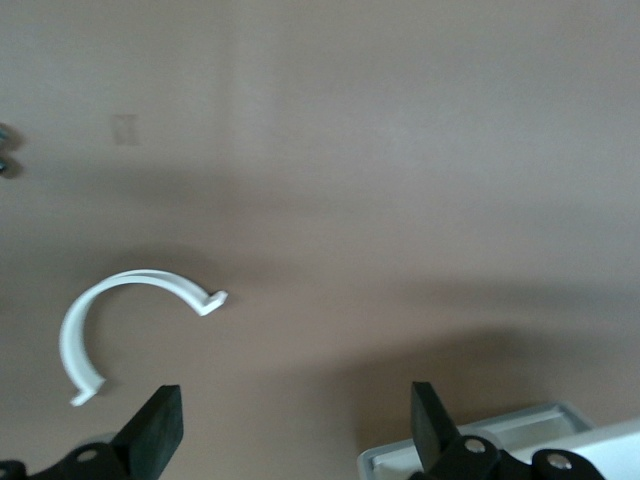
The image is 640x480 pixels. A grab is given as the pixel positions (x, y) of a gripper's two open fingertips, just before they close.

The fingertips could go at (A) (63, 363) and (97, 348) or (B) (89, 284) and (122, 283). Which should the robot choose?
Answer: A

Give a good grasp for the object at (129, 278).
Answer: [[89, 277], [109, 299]]

